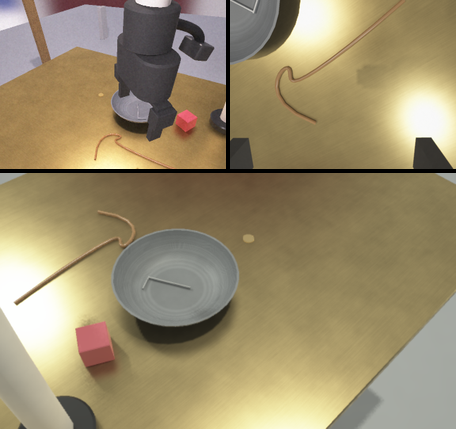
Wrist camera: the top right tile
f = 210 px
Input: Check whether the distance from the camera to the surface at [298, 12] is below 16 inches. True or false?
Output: True
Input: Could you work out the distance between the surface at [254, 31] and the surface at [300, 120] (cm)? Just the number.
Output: 14.7
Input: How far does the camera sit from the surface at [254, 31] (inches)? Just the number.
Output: 11.2
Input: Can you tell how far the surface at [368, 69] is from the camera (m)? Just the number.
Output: 0.293
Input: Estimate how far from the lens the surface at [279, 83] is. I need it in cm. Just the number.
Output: 31.7
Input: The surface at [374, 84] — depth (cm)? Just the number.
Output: 29.8
